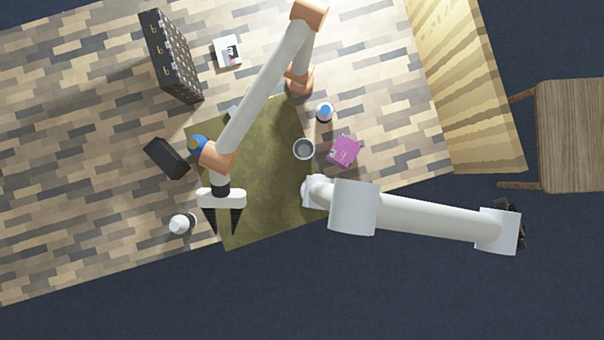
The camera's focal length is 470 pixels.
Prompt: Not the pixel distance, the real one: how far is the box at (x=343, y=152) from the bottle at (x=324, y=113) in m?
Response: 0.13 m

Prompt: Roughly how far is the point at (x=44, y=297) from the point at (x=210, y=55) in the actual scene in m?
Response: 1.58 m

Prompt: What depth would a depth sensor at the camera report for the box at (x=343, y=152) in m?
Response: 1.31 m

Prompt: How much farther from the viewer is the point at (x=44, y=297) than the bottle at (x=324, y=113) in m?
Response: 0.94 m

